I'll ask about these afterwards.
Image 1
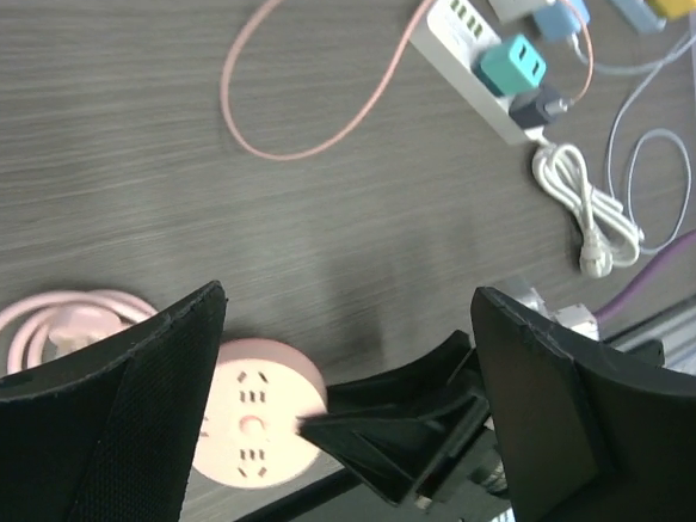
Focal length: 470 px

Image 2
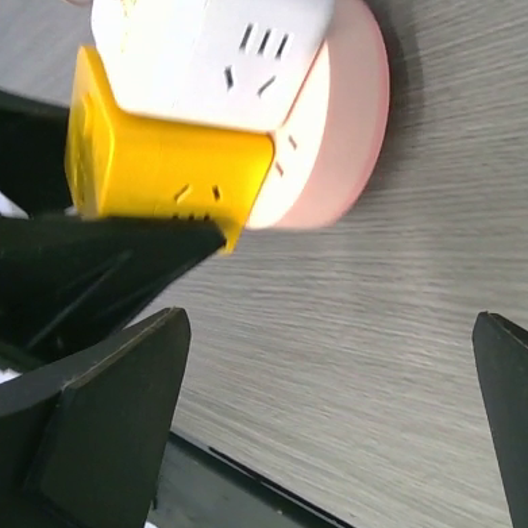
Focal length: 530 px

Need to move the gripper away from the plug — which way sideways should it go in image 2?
right
